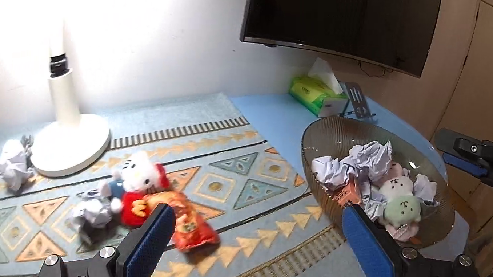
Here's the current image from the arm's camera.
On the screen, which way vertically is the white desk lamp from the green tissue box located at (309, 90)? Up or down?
Down.
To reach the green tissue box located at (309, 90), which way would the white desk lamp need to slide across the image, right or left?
Right.
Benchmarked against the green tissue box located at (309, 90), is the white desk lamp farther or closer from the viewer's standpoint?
Closer.
